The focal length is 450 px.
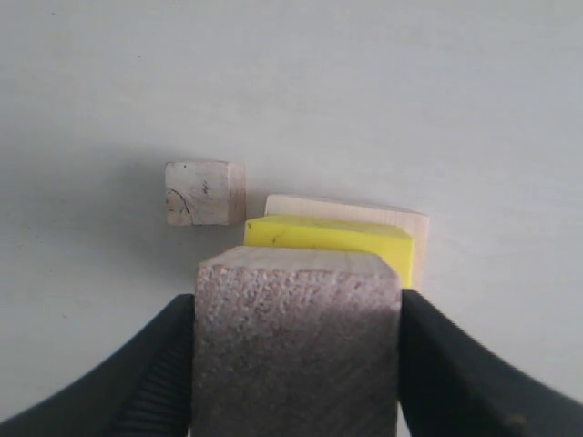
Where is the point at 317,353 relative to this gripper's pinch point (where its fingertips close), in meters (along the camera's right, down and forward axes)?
(0.004, -0.005, -0.035)

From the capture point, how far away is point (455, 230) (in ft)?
0.935

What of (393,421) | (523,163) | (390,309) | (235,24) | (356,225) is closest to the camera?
(393,421)

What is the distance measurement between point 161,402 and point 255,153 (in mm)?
235

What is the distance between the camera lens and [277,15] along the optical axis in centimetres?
30.6

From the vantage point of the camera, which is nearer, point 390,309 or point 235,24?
point 390,309

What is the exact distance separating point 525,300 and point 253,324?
0.755 ft

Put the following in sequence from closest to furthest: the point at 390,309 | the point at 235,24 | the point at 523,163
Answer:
the point at 390,309 < the point at 523,163 < the point at 235,24

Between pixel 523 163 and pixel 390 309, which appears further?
pixel 523 163

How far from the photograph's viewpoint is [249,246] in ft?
0.529

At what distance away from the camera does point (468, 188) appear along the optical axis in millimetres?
284

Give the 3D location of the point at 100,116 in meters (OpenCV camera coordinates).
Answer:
(-0.138, -0.061, 0.331)

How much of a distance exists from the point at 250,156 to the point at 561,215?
0.199 meters

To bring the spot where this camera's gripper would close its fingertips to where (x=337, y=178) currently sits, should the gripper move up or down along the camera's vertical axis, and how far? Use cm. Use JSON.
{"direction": "up", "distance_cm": 4.8}

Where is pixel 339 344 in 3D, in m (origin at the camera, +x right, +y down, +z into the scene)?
(0.010, 0.028, 0.088)

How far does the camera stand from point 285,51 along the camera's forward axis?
305mm

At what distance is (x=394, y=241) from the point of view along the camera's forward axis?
0.506 ft

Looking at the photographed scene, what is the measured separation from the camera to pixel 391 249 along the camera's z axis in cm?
15.4

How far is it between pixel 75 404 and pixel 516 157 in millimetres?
277

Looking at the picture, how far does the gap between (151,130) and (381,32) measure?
172mm

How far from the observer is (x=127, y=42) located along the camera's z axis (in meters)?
0.327

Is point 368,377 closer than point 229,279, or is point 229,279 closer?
point 368,377

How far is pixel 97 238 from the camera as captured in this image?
332 mm

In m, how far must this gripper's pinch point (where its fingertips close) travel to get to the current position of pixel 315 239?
0.045

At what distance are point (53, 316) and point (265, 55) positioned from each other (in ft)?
0.813

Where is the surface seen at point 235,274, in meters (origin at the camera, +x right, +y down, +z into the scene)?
(-0.013, 0.018, 0.111)

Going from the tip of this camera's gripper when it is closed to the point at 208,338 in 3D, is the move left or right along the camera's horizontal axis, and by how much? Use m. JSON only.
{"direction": "left", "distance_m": 0.022}
